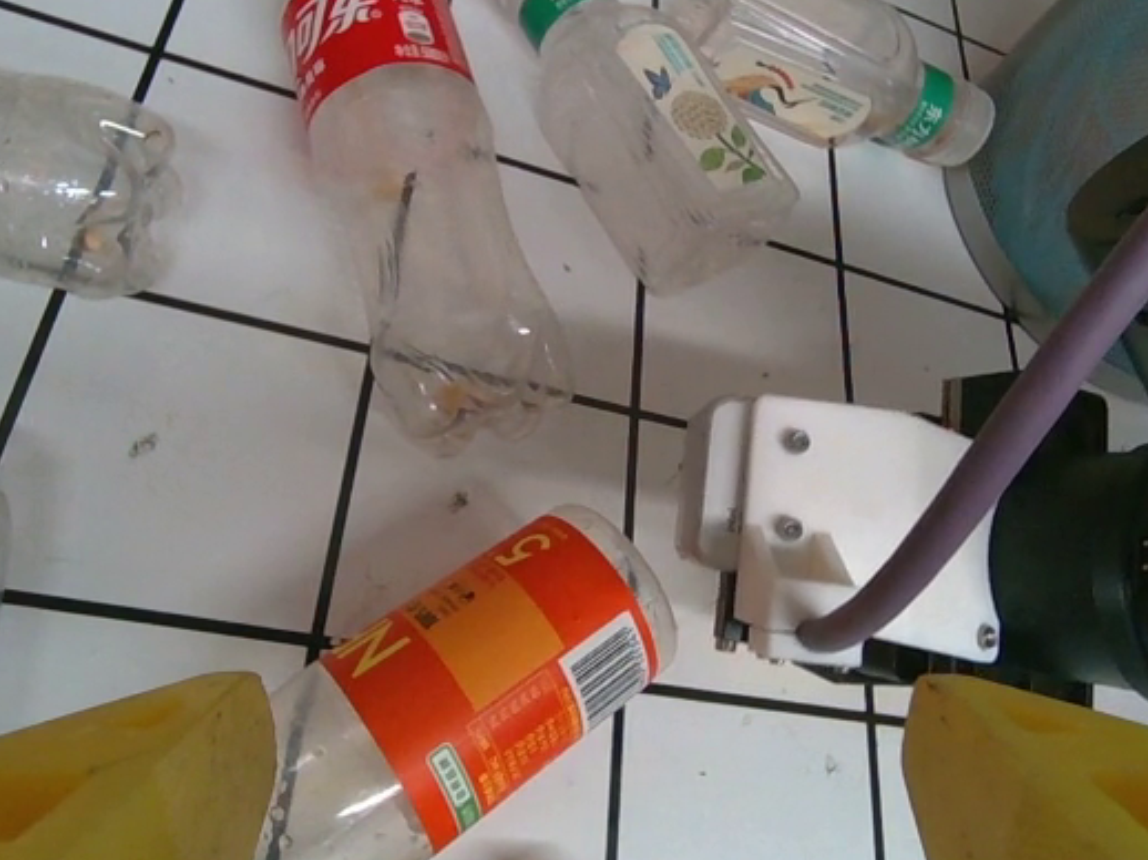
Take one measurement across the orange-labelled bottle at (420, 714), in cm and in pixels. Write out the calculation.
Actual span ≈ 5.6 cm
Edge pixels: (359, 632), (492, 810)
Apparent span = √((492 − 359)² + (810 − 632)²) = 222 px
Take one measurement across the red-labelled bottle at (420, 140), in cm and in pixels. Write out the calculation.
Actual span ≈ 6.3 cm
Edge pixels: (313, 174), (488, 119)
Apparent span = √((488 − 313)² + (174 − 119)²) = 183 px
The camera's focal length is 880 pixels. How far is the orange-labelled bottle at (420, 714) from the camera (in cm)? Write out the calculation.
Distance from the camera = focal length × actual span / apparent span = 880 × 5.6 / 222 = 22.2 cm
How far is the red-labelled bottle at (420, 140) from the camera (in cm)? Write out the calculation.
Distance from the camera = focal length × actual span / apparent span = 880 × 6.3 / 183 = 30.3 cm
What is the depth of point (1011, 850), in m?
0.072
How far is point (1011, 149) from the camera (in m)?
0.420
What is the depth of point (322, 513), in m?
0.278
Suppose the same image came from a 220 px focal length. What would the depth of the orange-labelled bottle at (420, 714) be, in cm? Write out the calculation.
Distance from the camera = focal length × actual span / apparent span = 220 × 5.6 / 222 = 5.5 cm
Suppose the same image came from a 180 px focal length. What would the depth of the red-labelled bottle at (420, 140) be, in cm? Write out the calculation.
Distance from the camera = focal length × actual span / apparent span = 180 × 6.3 / 183 = 6.2 cm
